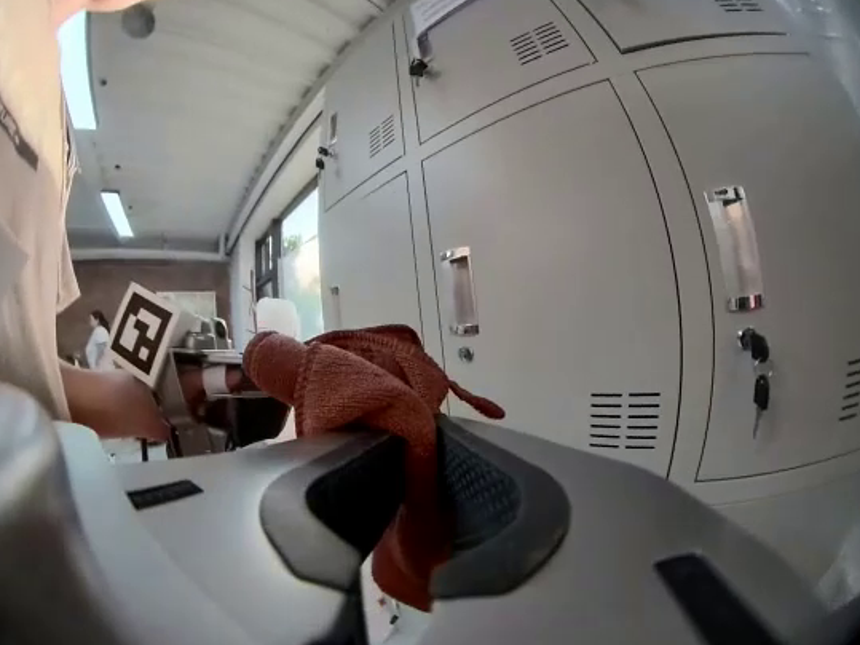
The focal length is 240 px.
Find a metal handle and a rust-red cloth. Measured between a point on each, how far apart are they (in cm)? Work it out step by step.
Metal handle: pixel (455, 259), depth: about 29.8 cm
Rust-red cloth: pixel (374, 379), depth: about 9.6 cm
Gap across the image: about 10.0 cm
Depth gap = 29.8 - 9.6 = 20.2 cm
Total distance = sqrt(gap across the image^2 + depth gap^2) = sqrt(10.0^2 + 20.2^2) = 22.5 cm
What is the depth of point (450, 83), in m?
0.29
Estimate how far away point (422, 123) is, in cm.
33.0
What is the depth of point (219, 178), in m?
2.17
